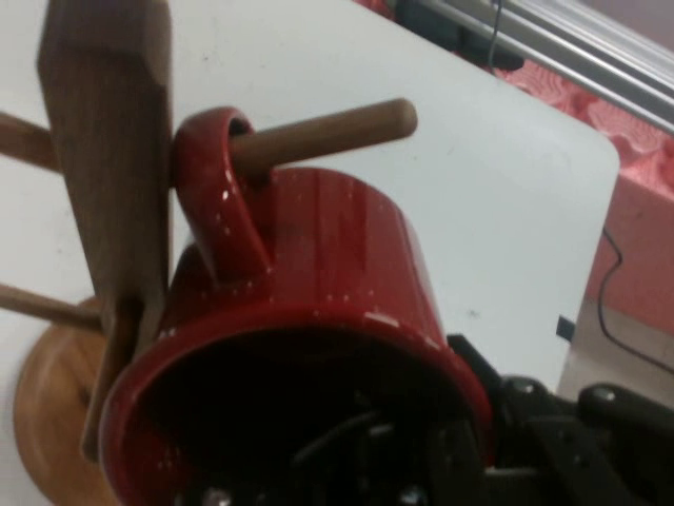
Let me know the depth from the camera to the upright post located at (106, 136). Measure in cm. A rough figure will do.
13 cm.
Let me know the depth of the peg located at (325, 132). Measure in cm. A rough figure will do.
15 cm.
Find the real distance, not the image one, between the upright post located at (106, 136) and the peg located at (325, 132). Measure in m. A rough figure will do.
0.05 m.
